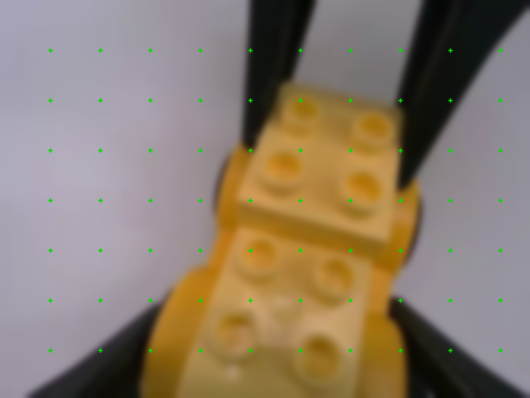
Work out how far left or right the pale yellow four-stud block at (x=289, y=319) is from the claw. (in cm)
Right by 0.3 centimeters
